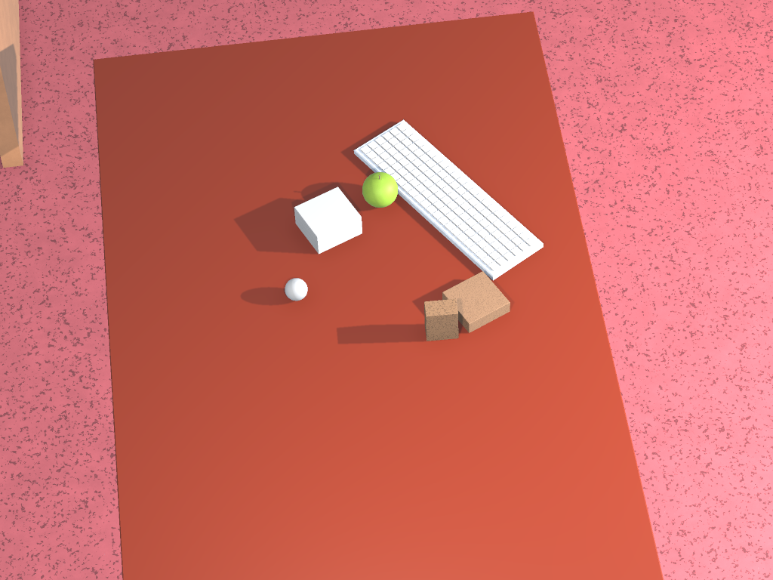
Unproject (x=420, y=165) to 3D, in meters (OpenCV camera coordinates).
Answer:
(0.069, -0.252, 4.621)

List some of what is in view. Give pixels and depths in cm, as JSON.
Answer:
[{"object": "box", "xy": [441, 319], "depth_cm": 431.2}]

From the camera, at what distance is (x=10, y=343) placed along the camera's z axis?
5.494 m

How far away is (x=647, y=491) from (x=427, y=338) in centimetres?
103.1

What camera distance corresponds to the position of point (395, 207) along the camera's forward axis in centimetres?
457.2

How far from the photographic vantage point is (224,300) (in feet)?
14.561

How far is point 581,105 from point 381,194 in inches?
59.62

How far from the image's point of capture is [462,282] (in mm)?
4408

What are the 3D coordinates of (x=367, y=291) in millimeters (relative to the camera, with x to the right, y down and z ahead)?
(-37, 2, 4441)

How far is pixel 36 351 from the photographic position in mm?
5477

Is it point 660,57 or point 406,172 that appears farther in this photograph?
point 660,57

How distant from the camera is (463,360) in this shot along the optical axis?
14.201ft

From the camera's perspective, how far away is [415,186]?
458.4cm

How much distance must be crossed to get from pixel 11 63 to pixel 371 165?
1.565m

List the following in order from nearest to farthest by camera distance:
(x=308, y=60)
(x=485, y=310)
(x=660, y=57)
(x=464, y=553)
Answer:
(x=464, y=553), (x=485, y=310), (x=308, y=60), (x=660, y=57)

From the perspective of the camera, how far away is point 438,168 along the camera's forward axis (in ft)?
15.123

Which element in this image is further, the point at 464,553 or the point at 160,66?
the point at 160,66

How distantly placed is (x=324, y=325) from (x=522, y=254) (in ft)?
1.357
